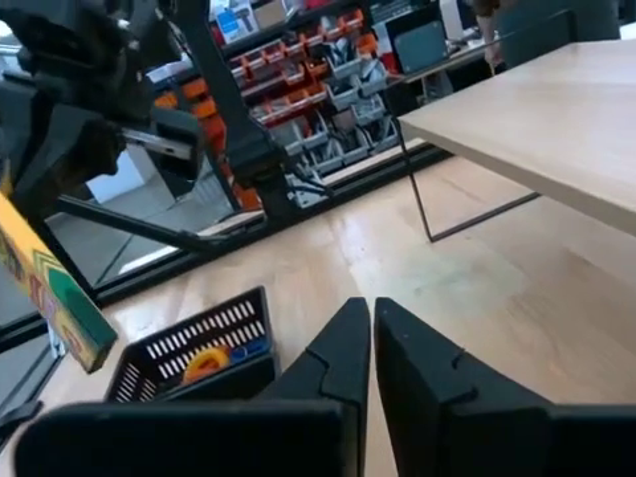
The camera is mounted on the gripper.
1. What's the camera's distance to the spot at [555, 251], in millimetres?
Approximately 392 mm.
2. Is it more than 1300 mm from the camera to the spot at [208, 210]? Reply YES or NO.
YES
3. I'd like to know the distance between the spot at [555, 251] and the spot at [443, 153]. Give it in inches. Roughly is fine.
The distance is about 14 in.
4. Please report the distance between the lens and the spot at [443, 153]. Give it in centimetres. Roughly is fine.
Its depth is about 71 cm.
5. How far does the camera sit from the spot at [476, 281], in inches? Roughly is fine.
Close to 16 in.
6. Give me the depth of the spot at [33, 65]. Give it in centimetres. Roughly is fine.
Approximately 28 cm.
